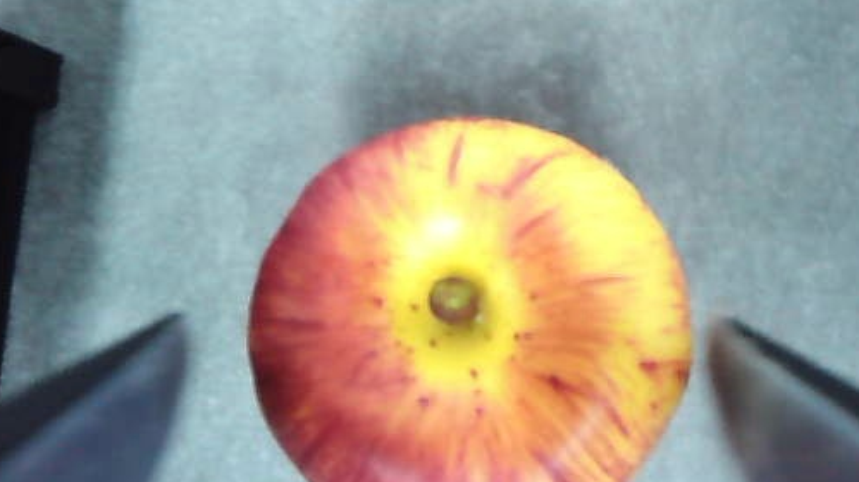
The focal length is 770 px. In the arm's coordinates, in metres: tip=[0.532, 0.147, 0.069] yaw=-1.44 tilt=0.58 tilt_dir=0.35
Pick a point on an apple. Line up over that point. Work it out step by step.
Apple: pixel (470, 327)
Spot straight below the gripper: (455, 333)
Gap right in the picture ≈ 0.005 m
Gap up in the picture ≈ 0.001 m
Picture right, in the arm's axes = (cos(yaw), sin(yaw)) = (cos(-1.44), sin(-1.44)) = (0.130, -0.991)
Picture up, in the arm's axes = (-sin(yaw), cos(yaw)) = (0.991, 0.130)
Move = gap right × picture right + gap up × picture up = 0.005 × (0.130, -0.991) + 0.001 × (0.991, 0.130) = (0.002, -0.005) m
New position = tip + move = (0.532, 0.147) + (0.002, -0.005) = (0.534, 0.142) m
Distance to move = √(0.002² + (-0.005)²) = 0.005 m
Lined up before the move (within 0.02 m)? 0.005 < 0.02, so yes
